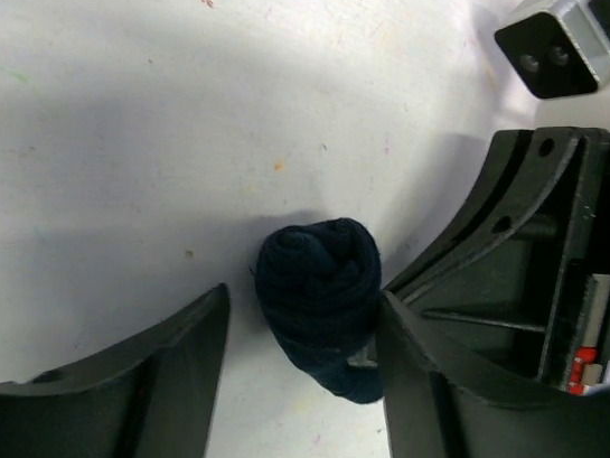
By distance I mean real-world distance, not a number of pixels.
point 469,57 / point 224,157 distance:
14.3 cm
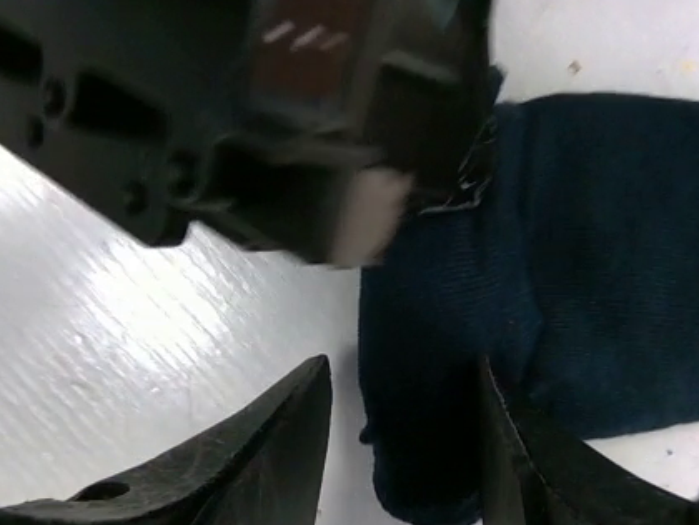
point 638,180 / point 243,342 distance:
10.3 cm
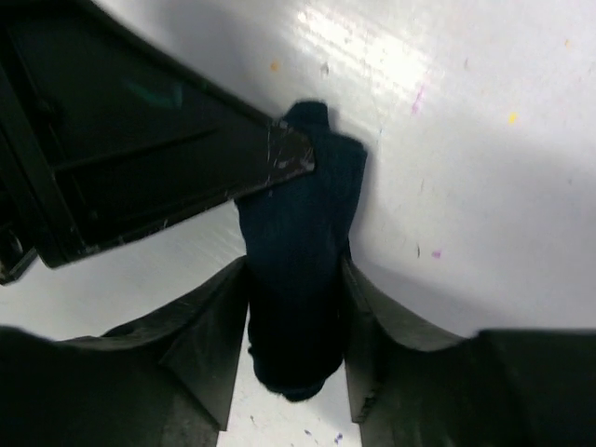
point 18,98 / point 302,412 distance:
16.7 cm
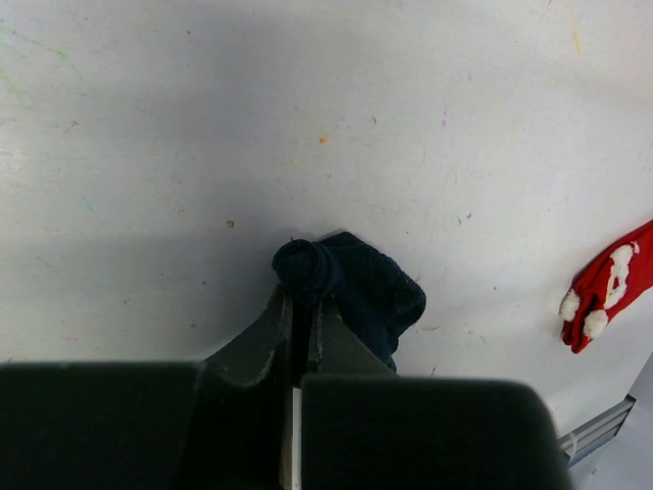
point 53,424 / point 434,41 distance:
15.9 cm
